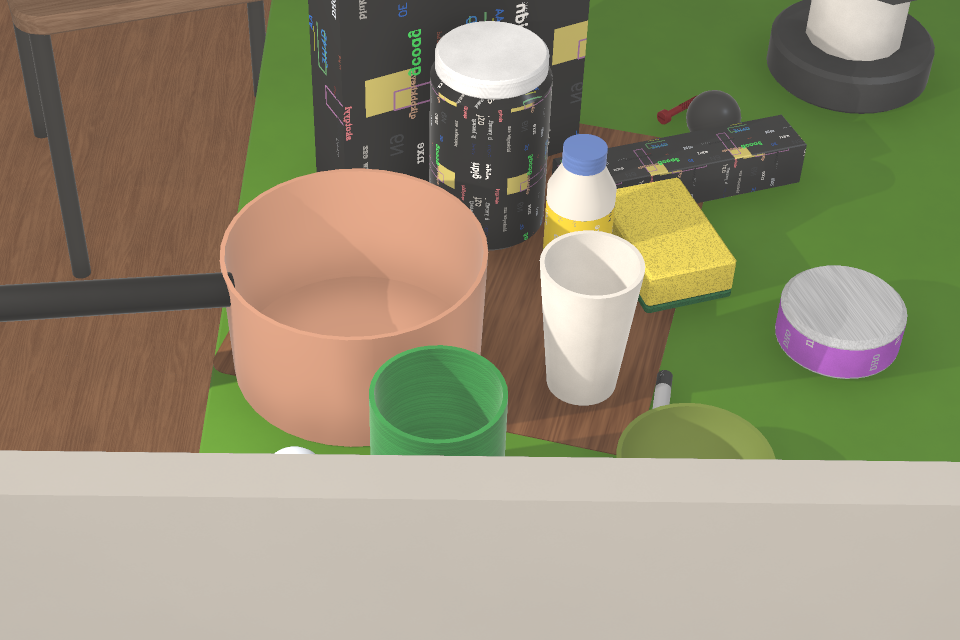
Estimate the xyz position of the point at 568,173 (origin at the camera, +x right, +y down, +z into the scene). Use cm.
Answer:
(6.0, -9.9, 110.6)

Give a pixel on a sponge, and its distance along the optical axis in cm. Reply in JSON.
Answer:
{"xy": [673, 245], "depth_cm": 115.0}

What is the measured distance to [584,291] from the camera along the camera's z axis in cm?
107.5

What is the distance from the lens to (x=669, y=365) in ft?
3.640

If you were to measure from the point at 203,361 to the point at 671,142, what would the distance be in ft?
4.175

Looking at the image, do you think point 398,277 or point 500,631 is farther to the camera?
point 398,277

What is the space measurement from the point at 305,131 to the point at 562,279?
326 mm

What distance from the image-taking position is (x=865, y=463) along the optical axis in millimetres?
566

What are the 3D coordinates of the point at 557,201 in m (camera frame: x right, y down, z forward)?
(0.053, -0.080, 1.114)

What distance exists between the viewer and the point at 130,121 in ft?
9.189

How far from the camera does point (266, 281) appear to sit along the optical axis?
112.2 centimetres

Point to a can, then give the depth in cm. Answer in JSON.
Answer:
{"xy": [840, 322], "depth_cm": 109.4}

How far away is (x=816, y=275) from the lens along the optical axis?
3.705 ft

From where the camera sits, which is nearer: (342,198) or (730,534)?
(730,534)

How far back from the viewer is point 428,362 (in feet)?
3.203

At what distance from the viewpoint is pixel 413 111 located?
1.183m

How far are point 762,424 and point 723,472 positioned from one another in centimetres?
52.0

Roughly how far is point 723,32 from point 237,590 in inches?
37.68
